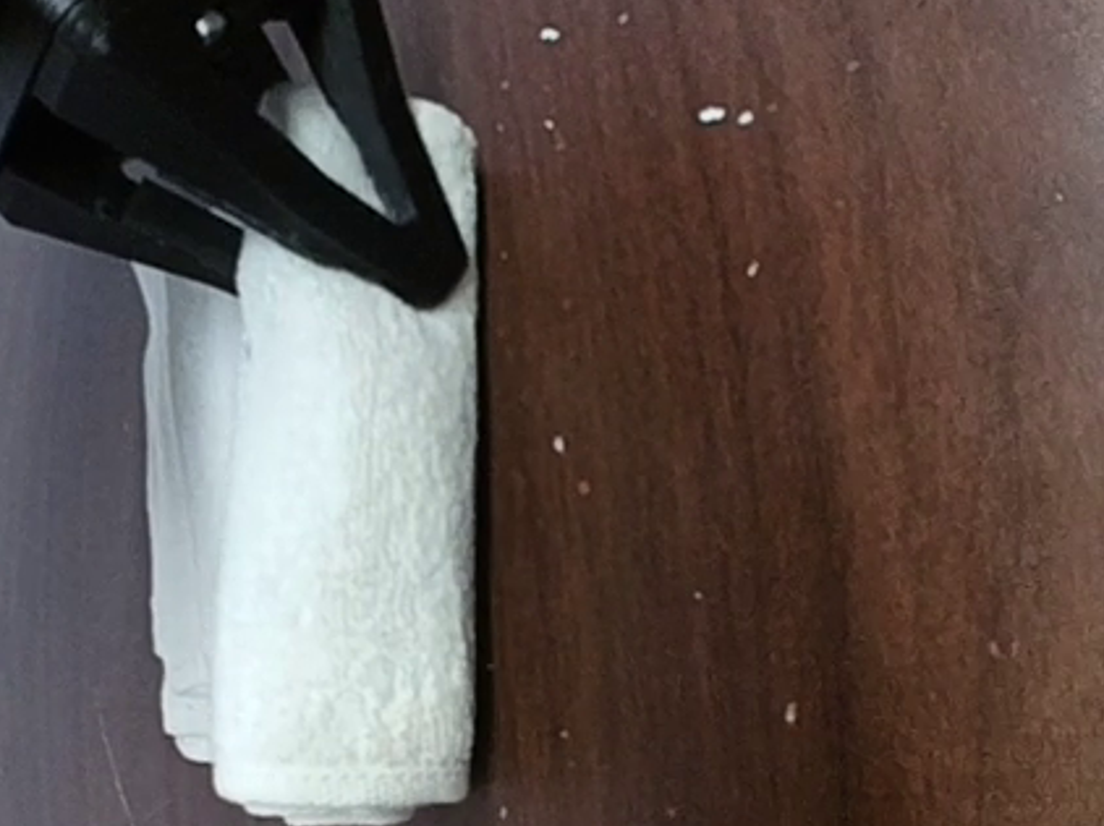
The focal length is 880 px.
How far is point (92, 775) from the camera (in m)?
0.259
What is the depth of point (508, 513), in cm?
16.1
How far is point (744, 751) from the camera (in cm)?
12.0
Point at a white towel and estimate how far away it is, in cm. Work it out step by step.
Pixel: (310, 513)
Endpoints: (308, 265), (308, 824)
Size in pixels = 824 − 265 = 559 px
Actual size ≈ 9.1 cm
Depth = focal length × actual size ÷ size in pixels = 880 × 9.1 ÷ 559 = 14.3 cm
